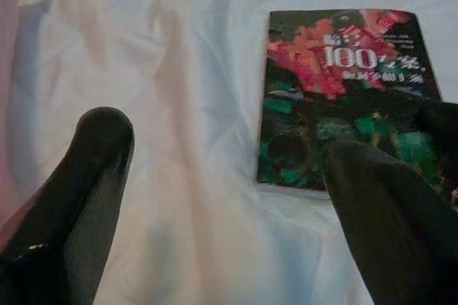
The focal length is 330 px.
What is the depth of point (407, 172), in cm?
7.4
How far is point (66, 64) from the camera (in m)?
0.32
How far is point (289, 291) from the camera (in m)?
0.20
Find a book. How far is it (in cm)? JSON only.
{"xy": [350, 76], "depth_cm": 28.7}
